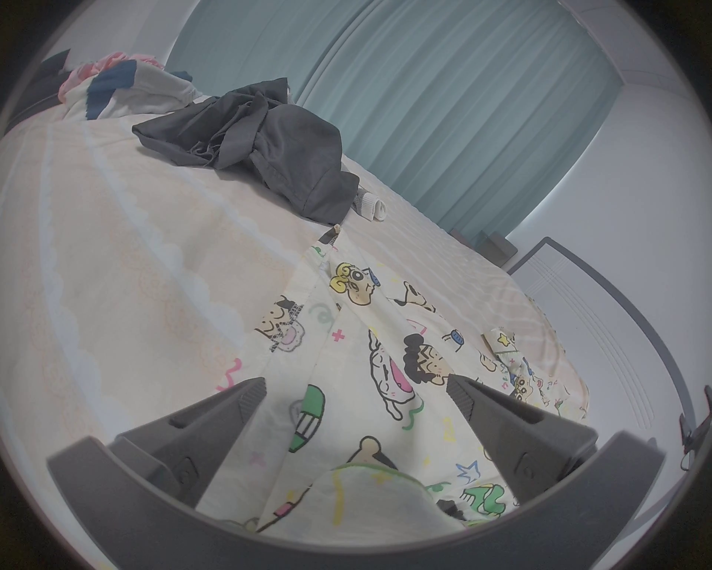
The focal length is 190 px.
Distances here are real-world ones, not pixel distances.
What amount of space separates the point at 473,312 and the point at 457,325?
0.400 ft

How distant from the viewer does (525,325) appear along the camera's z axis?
1.311 feet

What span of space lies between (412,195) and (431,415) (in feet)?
4.432

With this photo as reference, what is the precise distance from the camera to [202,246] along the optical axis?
112 mm

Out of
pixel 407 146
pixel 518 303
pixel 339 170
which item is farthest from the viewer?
pixel 407 146

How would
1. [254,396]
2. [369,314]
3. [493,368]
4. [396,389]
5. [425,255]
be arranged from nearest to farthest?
[254,396] < [396,389] < [369,314] < [493,368] < [425,255]

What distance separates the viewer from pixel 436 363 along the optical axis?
156mm

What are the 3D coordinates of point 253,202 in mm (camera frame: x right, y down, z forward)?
(-108, -87, 179)

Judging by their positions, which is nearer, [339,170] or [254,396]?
[254,396]

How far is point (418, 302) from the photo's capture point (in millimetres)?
192

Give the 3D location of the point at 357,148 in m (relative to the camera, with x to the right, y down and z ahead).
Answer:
(0.012, -0.875, 1.077)

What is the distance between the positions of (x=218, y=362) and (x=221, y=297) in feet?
0.132

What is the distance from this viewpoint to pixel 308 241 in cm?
18.8

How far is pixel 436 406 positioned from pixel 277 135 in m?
0.297

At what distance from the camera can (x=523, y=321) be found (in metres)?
0.414

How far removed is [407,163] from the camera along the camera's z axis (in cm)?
109.4

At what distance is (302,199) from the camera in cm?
20.1

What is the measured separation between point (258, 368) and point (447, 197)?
1449 mm

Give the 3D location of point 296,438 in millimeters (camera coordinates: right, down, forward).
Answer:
(-27, 70, 72)

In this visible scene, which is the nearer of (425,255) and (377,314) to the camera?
(377,314)

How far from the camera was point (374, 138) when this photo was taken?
1025 mm

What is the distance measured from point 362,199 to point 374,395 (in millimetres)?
315
